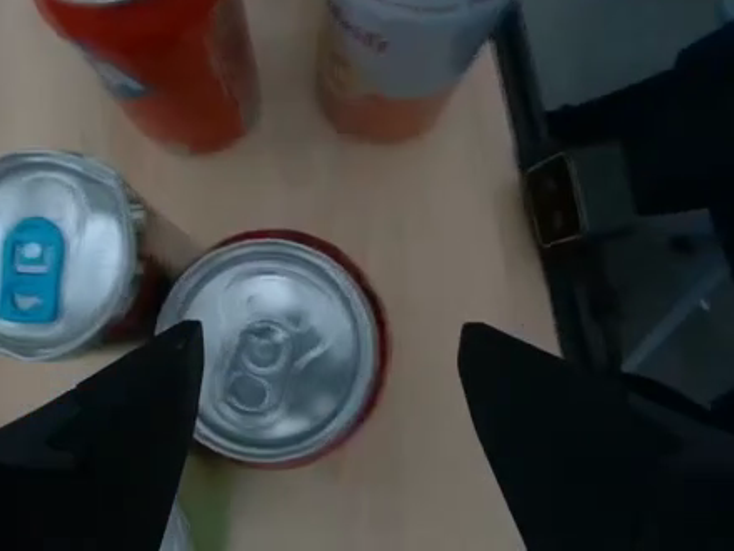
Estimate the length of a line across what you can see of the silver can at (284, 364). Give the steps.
True size ≈ 5.6 cm
Endpoints: (240, 237), (316, 456)
Size in the image = √((316 − 240)² + (456 − 237)²) = 232 px
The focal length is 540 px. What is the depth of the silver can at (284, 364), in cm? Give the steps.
Distance from the camera = focal length × true size ÷ size in the image = 540 × 5.6 ÷ 232 = 13.0 cm
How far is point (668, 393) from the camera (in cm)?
28.2
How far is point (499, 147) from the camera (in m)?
0.308
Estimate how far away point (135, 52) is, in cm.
16.7
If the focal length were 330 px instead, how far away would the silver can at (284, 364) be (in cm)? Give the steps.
Distance from the camera = focal length × true size ÷ size in the image = 330 × 5.6 ÷ 232 = 8.0 cm
